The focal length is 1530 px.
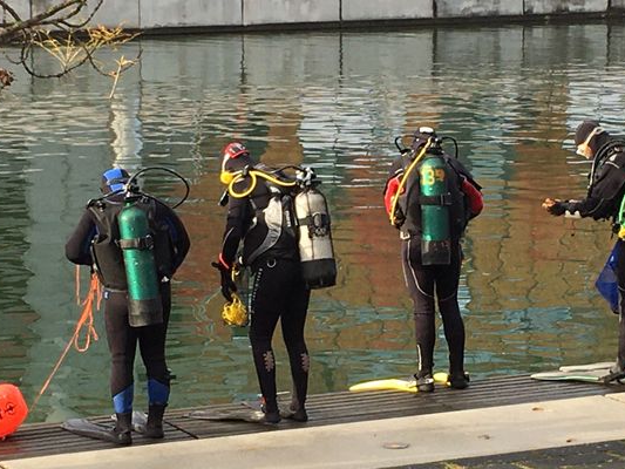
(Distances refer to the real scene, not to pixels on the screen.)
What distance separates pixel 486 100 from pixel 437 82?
345cm

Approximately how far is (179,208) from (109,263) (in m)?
11.4

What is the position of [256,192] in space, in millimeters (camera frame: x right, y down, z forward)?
(-361, -267, 9853)

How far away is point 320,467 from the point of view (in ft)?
28.3

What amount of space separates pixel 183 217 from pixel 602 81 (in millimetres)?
18717

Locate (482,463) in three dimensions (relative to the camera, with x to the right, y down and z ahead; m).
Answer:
(0.95, 1.28, 8.57)

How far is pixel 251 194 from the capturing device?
388 inches

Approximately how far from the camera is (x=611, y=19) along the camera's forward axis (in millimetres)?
57680

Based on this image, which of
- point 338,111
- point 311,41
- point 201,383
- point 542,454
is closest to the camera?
point 542,454

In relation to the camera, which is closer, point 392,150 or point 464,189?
point 464,189

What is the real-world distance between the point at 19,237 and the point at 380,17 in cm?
3670

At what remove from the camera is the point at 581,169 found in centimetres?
2399

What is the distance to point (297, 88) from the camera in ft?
116

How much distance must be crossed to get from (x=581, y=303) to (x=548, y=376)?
15.0ft

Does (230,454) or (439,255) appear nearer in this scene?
(230,454)

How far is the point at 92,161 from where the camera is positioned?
81.1ft

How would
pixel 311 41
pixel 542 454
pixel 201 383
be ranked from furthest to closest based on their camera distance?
1. pixel 311 41
2. pixel 201 383
3. pixel 542 454

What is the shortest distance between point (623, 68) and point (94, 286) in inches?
1218

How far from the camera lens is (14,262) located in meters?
17.7

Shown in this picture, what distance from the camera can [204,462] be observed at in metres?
8.78

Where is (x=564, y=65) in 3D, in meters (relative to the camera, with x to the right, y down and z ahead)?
(6.68, -4.49, 40.66)

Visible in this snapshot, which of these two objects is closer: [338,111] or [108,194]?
[108,194]

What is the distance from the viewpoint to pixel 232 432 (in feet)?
32.0
